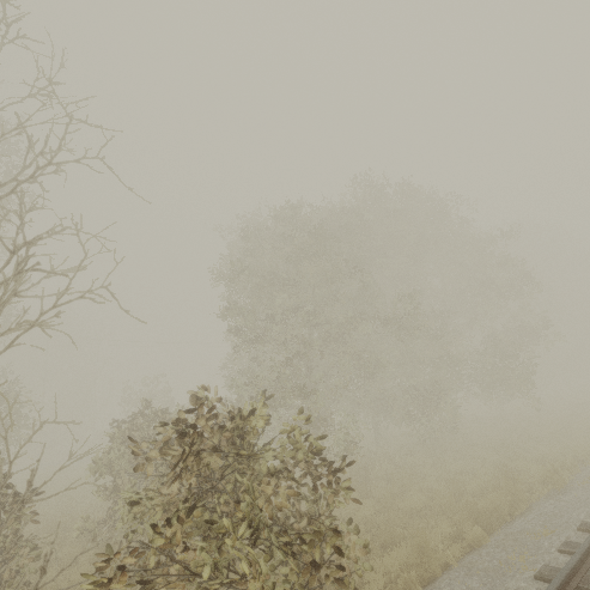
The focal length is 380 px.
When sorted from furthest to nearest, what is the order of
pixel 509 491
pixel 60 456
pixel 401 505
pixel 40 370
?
pixel 40 370, pixel 60 456, pixel 401 505, pixel 509 491

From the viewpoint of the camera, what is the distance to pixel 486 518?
28.3ft

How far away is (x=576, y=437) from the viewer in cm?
1485

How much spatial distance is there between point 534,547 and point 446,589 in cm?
200

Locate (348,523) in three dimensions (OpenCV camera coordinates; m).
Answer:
(0.83, 3.32, 5.88)

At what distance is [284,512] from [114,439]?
9.25m

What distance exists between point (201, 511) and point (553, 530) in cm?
634

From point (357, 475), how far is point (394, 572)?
7465 mm

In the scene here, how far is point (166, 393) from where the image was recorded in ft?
102

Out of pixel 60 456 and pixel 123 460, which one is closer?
pixel 123 460

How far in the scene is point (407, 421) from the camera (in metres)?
17.6

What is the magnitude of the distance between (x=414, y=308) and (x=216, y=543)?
11142 mm

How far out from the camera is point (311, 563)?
4888 mm

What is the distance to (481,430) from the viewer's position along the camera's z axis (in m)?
20.0

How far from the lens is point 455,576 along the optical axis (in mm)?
6337

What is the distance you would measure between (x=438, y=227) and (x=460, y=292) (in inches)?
179

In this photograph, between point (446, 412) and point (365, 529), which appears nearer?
point (365, 529)

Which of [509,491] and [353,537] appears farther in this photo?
[509,491]

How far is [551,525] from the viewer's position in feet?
24.6

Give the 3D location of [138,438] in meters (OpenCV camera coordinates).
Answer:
(-4.80, 4.41, 12.83)

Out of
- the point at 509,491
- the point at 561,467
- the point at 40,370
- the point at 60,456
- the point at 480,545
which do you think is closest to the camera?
the point at 480,545
